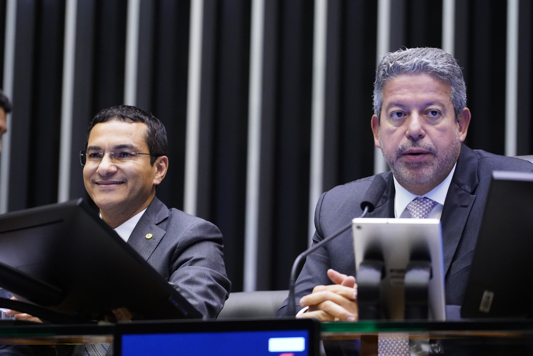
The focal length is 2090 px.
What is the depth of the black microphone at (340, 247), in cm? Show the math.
Opposite edges: (356, 180), (298, 311)
Physical span across the line of sight ≈ 24.4 cm
Span in pixels = √((356 − 298)² + (311 − 180)²) = 143 px
Depth = focal length × physical span ÷ span in pixels = 2090 × 24.4 ÷ 143 = 356.6 cm
